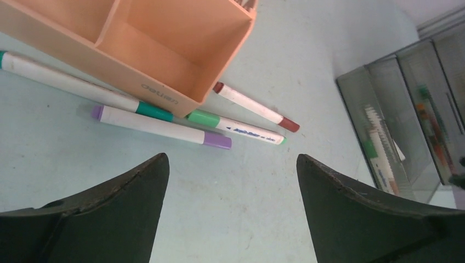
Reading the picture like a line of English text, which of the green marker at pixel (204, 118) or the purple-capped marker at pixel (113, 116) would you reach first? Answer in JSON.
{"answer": "the purple-capped marker"}
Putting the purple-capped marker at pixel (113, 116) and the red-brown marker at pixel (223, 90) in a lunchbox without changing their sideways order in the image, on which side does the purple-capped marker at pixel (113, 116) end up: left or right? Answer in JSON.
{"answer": "left"}
